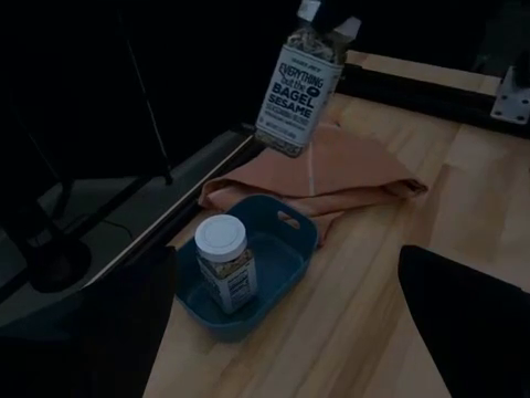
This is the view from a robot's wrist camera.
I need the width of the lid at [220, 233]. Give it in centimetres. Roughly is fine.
about 4 centimeters
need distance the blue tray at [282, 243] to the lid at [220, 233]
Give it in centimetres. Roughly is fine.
about 13 centimeters
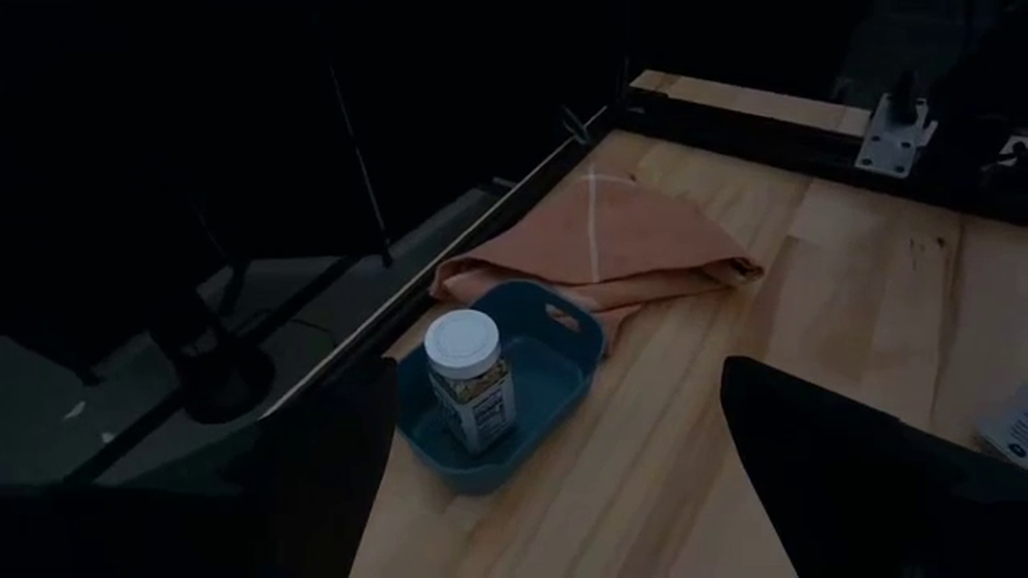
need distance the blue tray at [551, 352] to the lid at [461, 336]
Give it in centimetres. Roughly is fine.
about 13 centimeters
